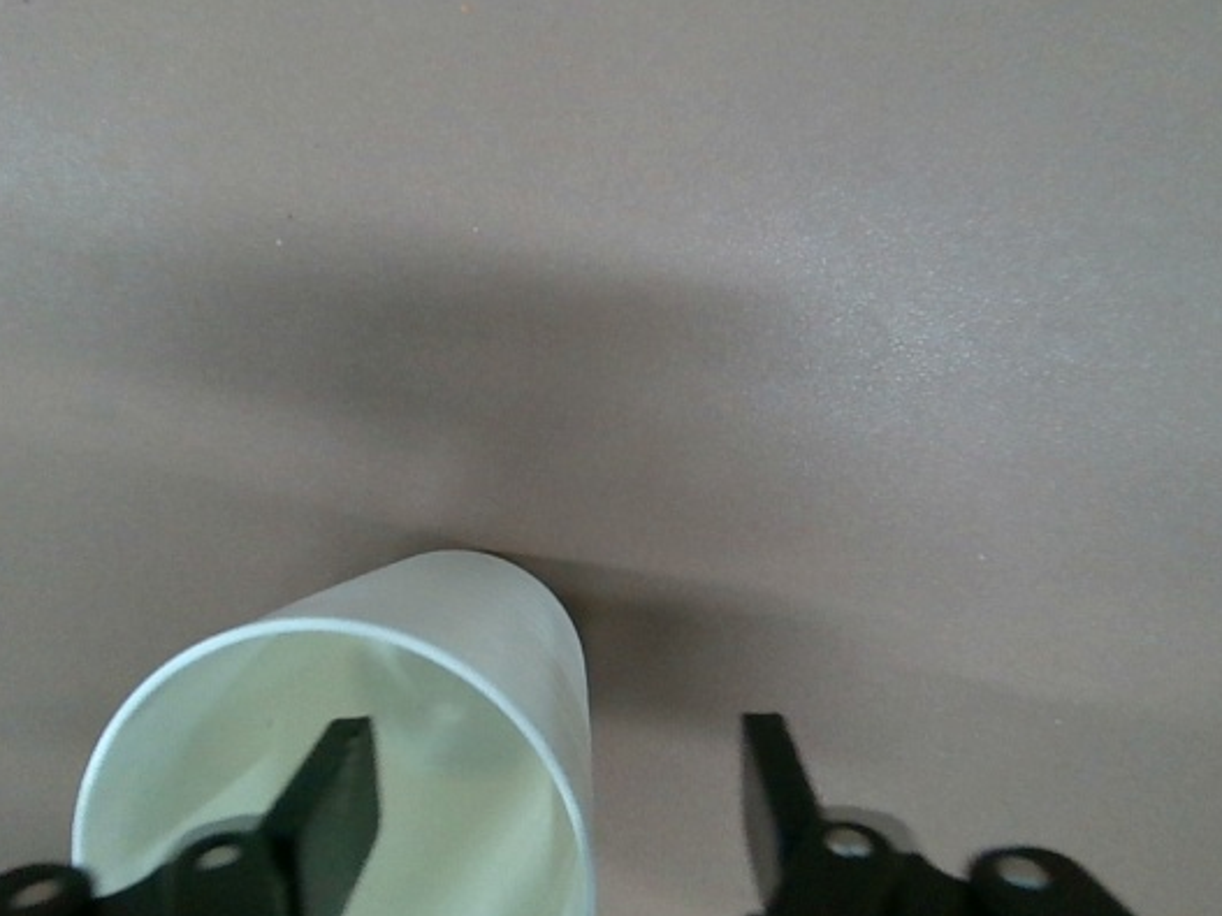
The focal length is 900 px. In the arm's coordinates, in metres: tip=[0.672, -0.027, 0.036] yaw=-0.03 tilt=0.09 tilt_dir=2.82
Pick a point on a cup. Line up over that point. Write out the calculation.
Cup: at (448, 648)
Going straight down, the gripper lands at: (577, 683)
Error right in the image ≈ -0.009 m
Error up in the image ≈ 0.033 m
Image right, in the arm's axes = (cos(yaw), sin(yaw)) = (cos(-0.03), sin(-0.03)) = (1.000, -0.030)
Image up, in the arm's axes = (-sin(yaw), cos(yaw)) = (0.030, 1.000)
Move = error right · image right + error up · image up = -0.009 · (1.000, -0.030) + 0.033 · (0.030, 1.000) = (-0.008, 0.033) m
Goal = tip + move = (0.672, -0.027) + (-0.008, 0.033) = (0.664, 0.006) m
Distance to move = √((-0.008)² + 0.033²) = 0.034 m
Lined up before the move (within 0.02 m)? 0.034 ≥ 0.02, so no
